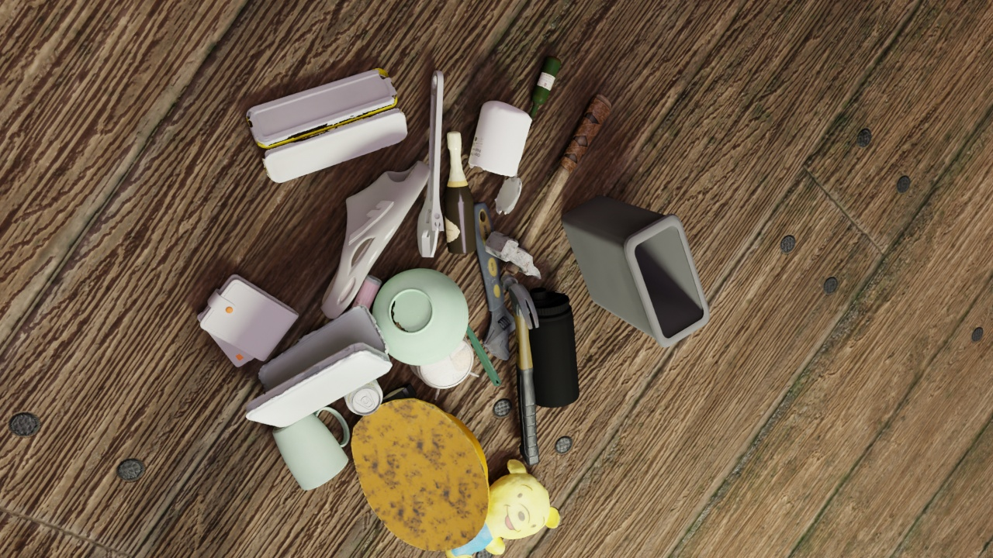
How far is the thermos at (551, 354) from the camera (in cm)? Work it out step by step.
Opposite edges: (546, 288), (555, 408)
True size across the view ≈ 20.1 cm
Size in the image = sqrt((555 - 546)^2 + (408 - 288)^2) = 120 px
Focal length ≈ 710 px
Depth = focal length * true size / size in the image = 710 * 20.1 / 120 = 118.9 cm
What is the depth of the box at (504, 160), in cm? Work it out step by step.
Opposite edges: (513, 106), (496, 213)
True size across the view ≈ 16.4 cm
Size in the image = sqrt((513 - 496)^2 + (213 - 106)^2) = 108 px
Depth = focal length * true size / size in the image = 710 * 16.4 / 108 = 107.8 cm
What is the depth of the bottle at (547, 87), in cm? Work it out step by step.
Opposite edges: (555, 57), (532, 118)
True size across the view ≈ 10.2 cm
Size in the image = sqrt((555 - 532)^2 + (118 - 57)^2) = 65 px
Depth = focal length * true size / size in the image = 710 * 10.2 / 65 = 111.4 cm
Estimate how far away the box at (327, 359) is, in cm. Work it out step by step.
Opposite edges: (244, 415), (382, 337)
True size across the view ≈ 23.0 cm
Size in the image = sqrt((382 - 244)^2 + (415 - 337)^2) = 159 px
Depth = focal length * true size / size in the image = 710 * 23.0 / 159 = 102.7 cm
